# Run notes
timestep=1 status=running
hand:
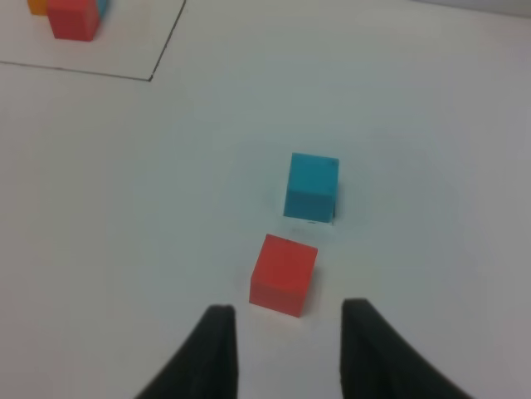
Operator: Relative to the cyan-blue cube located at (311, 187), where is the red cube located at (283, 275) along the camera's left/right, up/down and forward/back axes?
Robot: 1.0 inches to the left, 2.5 inches down, 1.9 inches back
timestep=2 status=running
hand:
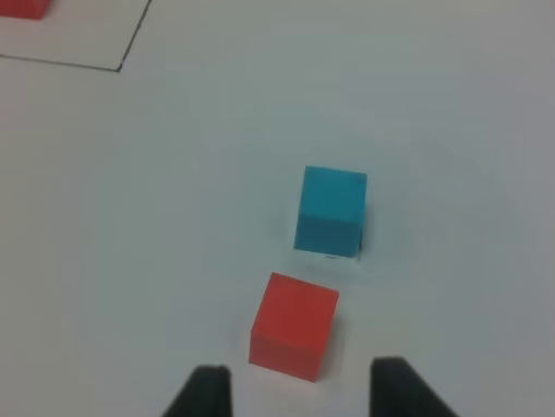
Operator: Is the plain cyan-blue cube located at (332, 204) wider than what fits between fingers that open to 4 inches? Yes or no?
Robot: No
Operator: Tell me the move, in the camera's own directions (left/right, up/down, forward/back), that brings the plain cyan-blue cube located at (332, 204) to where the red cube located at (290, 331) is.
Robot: 1.1 inches to the left, 2.8 inches down, 2.0 inches back
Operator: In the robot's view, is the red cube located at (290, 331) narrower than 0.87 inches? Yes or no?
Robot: No
